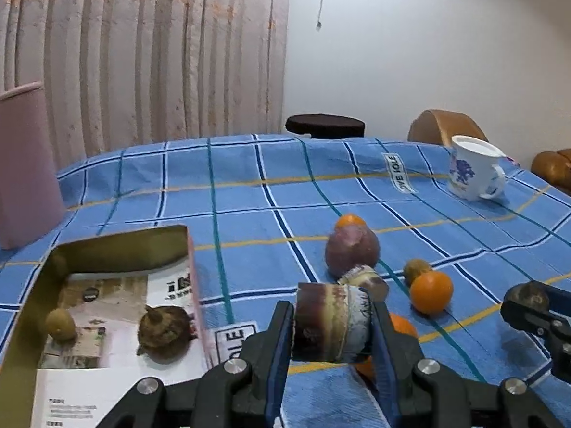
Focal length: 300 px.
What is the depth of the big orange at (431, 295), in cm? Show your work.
Physical size ~ 3.6 cm
Opposite edges: (431, 270), (431, 314)
Size in pixels = 314 - 270 = 44 px
Distance from the camera = focal length * physical size / size in pixels = 300 * 3.6 / 44 = 24.5 cm
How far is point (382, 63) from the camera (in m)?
2.264
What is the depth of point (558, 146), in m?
2.212
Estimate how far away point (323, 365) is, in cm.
18.4
